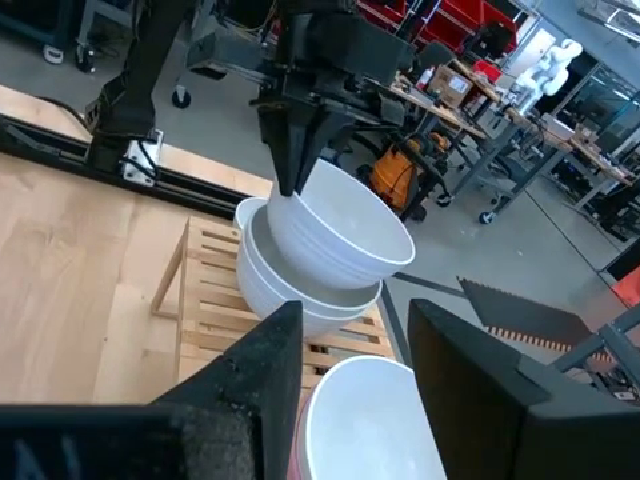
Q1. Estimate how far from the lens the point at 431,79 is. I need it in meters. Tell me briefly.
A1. The camera sees the point at 431,79 at a depth of 3.49 m.

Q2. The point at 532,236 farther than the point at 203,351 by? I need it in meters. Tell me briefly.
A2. The range offset of the point at 532,236 beyond the point at 203,351 is 4.17 m.

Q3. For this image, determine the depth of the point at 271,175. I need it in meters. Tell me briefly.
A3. The z-distance from the camera to the point at 271,175 is 2.75 m.

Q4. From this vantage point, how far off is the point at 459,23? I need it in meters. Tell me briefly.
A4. In this image, the depth of the point at 459,23 is roughly 4.24 m.

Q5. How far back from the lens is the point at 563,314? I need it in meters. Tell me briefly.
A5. Relative to the camera, the point at 563,314 sits at a depth of 3.47 m.

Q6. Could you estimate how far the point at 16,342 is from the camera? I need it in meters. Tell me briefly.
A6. The distance between the lens and the point at 16,342 is 0.47 m.

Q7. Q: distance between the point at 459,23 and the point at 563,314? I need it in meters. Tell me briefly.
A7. Measured in 3D, the distance from the point at 459,23 to the point at 563,314 is 2.89 m.

